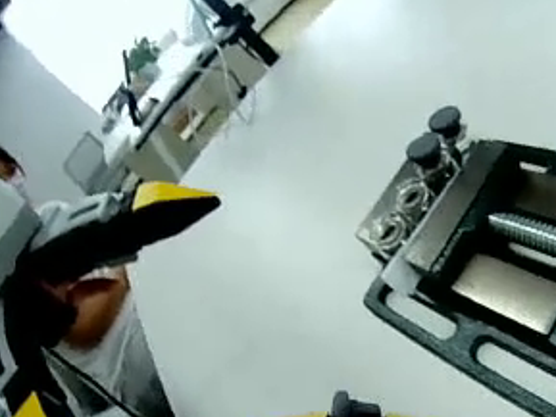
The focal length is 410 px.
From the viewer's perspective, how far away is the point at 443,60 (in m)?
0.348

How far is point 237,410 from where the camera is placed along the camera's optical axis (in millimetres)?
279

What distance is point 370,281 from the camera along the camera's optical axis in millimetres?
260

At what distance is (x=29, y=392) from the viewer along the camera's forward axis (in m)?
0.161

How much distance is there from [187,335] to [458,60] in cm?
37.3

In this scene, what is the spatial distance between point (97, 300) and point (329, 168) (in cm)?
82.2

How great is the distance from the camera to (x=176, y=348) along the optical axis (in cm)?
39.4

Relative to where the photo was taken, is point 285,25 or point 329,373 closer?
point 329,373

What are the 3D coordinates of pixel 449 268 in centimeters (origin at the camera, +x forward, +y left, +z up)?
(18.0, -8.1, -2.8)

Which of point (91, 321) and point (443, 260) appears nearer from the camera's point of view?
point (443, 260)

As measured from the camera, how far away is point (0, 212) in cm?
20.4

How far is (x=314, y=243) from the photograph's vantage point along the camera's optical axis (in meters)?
0.328

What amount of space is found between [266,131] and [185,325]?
0.904ft

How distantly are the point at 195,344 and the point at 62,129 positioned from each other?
417.8 cm

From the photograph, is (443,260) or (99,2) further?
(99,2)

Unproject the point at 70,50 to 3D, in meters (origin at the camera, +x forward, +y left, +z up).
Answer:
(3.557, 2.168, 1.586)

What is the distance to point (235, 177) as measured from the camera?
1.718 feet

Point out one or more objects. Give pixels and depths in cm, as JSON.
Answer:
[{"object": "small dark stopper", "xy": [353, 408], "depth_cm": 11.4}]
